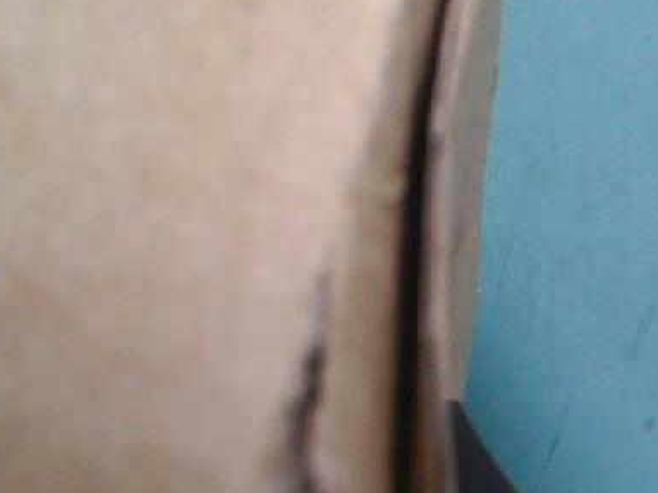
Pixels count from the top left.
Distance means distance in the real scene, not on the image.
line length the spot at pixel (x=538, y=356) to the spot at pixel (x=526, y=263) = 0.039 metres
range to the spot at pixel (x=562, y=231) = 0.349 metres
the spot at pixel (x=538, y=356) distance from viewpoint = 0.340 metres
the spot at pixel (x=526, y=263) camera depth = 0.349 metres
